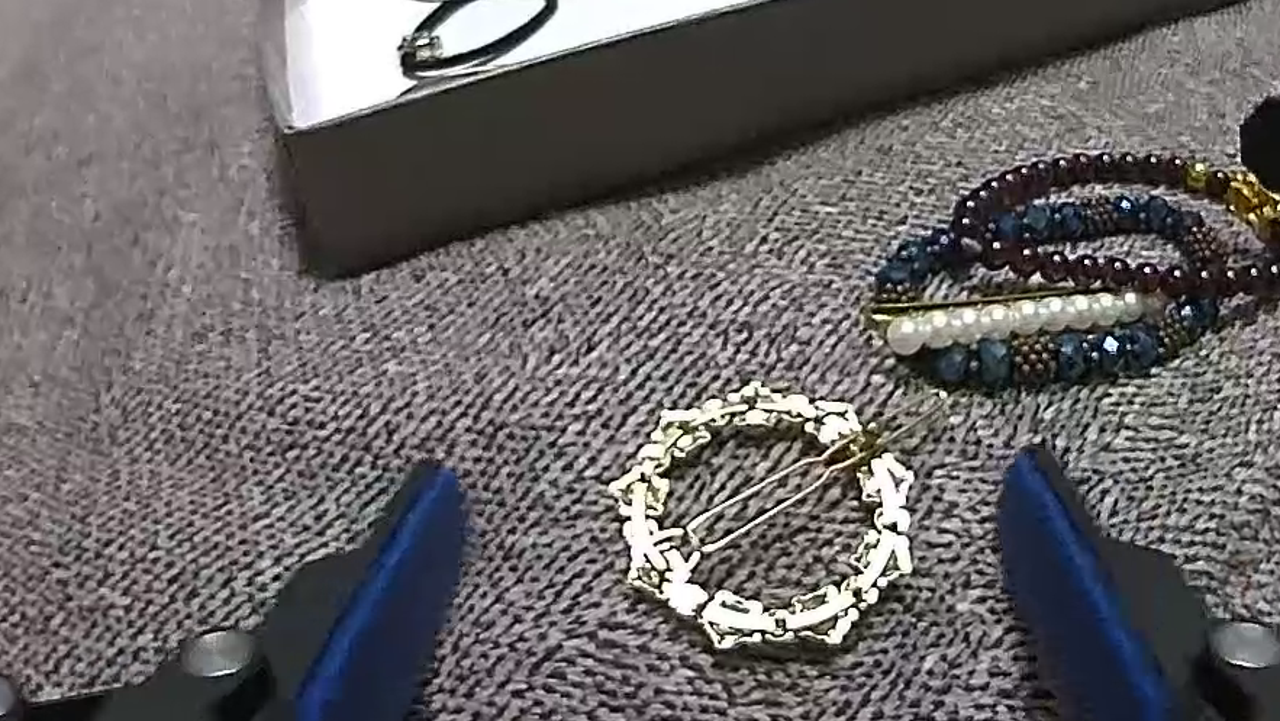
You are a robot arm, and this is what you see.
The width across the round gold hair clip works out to 3.9 centimetres.
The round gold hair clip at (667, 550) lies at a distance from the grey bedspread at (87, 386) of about 11.7 centimetres.
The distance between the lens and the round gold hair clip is 11.4 centimetres.
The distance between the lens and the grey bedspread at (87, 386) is 13.6 centimetres.
